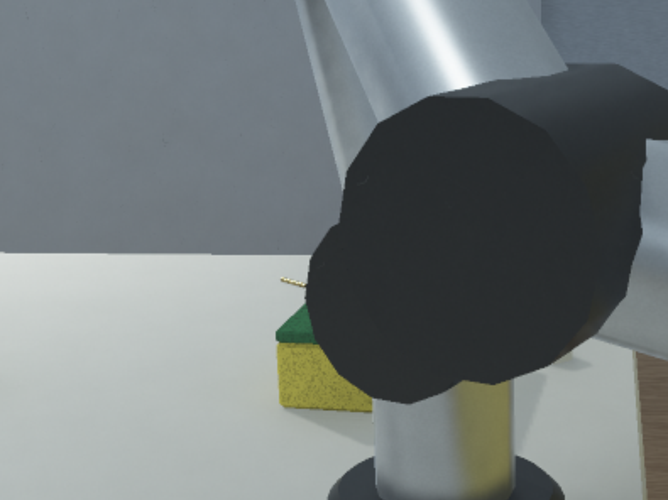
The surface at <354, 438> and the surface at <472, 284> are 0.320 m apart.
From the lens, the surface at <506, 391> is about 0.417 m away.
Of the surface at <481, 338> and the surface at <354, 438>, the one sitting further away is the surface at <354, 438>.
In terms of distance to the camera, between the surface at <486, 492> and the surface at <374, 22> the larger belongs to the surface at <486, 492>.
The segment joining the surface at <506, 391> and the surface at <486, 492> has a length of 0.034 m.
From the look of it, the surface at <452, 63> is 0.295 m from the camera.
From where the picture was taken, the surface at <472, 284> is about 0.267 m away.
